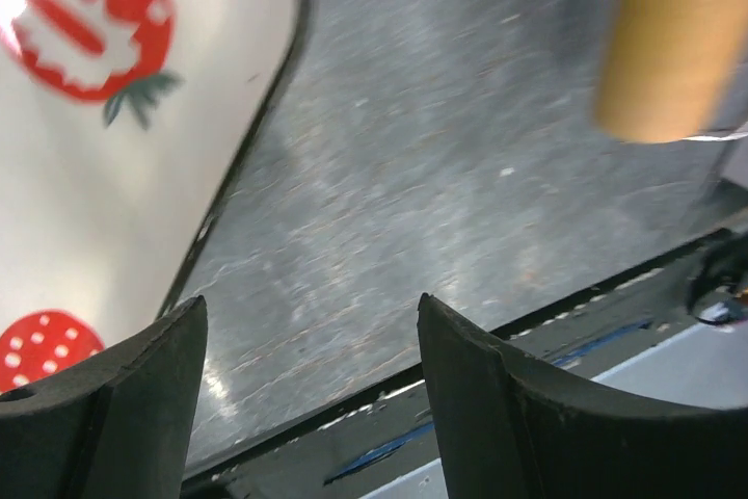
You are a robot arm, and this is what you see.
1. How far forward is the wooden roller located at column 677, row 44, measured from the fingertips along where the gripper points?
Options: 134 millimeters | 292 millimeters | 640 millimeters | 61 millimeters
61 millimeters
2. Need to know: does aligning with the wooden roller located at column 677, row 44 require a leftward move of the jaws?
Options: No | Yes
No
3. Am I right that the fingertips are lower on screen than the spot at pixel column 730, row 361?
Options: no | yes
no
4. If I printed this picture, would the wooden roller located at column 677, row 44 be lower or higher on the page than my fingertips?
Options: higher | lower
higher
